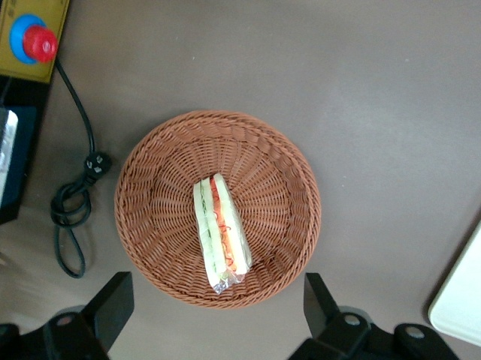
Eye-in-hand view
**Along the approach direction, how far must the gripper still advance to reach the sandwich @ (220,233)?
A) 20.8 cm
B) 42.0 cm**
A

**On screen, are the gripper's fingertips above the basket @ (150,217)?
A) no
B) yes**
A

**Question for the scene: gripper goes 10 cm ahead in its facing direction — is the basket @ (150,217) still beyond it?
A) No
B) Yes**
B

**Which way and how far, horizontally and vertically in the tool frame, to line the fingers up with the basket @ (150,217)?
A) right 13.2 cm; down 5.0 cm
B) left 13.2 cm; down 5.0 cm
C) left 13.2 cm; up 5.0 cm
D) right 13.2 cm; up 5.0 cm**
B

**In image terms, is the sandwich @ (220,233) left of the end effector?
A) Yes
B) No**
A

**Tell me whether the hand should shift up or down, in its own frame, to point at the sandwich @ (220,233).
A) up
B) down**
B

